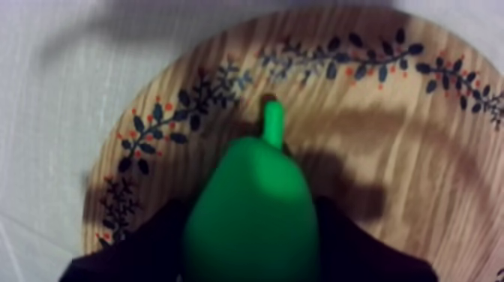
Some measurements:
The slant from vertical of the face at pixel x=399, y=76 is 84 degrees.
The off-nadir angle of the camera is 11 degrees.
